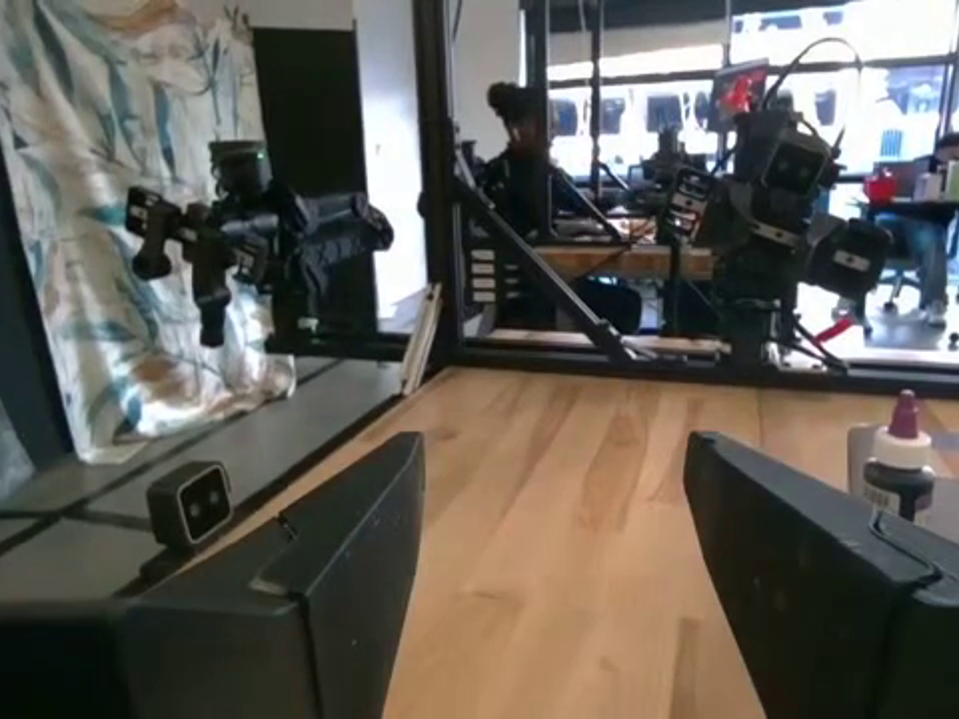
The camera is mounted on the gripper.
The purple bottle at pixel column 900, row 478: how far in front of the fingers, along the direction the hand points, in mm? about 208 mm
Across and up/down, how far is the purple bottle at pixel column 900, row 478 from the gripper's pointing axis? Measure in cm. right 20.0 cm, down 12.8 cm
